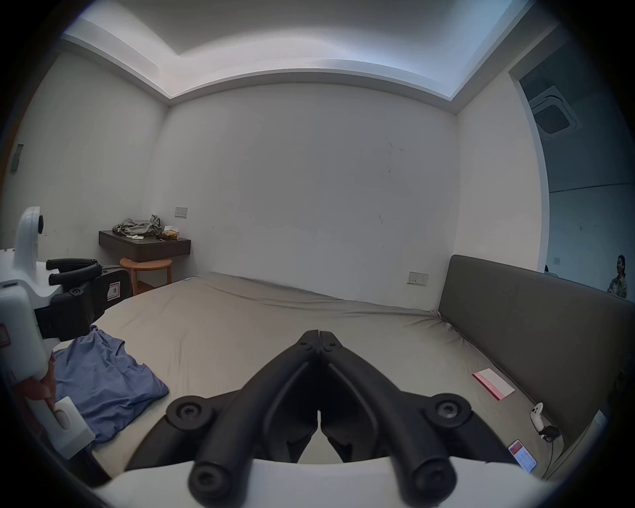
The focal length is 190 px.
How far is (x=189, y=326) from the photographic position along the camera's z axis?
671 mm

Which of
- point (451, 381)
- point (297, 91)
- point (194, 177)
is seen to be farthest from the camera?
point (194, 177)

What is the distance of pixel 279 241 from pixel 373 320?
89.2cm

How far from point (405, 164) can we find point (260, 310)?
147.4 centimetres

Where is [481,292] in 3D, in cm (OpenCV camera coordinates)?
(99.8, 22.9, 84.3)

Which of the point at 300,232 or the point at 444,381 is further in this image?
the point at 300,232

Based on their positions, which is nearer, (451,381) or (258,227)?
(451,381)

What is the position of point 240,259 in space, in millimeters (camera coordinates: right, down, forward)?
(-631, 43, 1482)

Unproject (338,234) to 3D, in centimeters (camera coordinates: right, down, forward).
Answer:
(15.9, -15.0, 138.4)

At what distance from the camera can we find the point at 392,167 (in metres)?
1.290

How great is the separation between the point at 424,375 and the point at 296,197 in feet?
4.466

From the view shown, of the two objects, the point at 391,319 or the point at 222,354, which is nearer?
the point at 222,354

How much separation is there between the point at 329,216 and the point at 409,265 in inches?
28.71

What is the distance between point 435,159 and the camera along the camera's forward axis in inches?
48.79

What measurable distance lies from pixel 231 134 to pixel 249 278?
1.314m

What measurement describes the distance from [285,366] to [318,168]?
57.38 inches

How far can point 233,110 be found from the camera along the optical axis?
135.1 centimetres

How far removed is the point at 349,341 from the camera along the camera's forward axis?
82.8 cm

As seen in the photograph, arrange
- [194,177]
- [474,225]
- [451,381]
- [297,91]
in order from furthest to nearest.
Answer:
[194,177] → [297,91] → [474,225] → [451,381]

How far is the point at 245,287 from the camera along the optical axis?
1.302m

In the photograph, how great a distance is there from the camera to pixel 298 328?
2.902 feet

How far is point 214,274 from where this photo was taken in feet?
4.732

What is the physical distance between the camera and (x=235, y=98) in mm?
1335
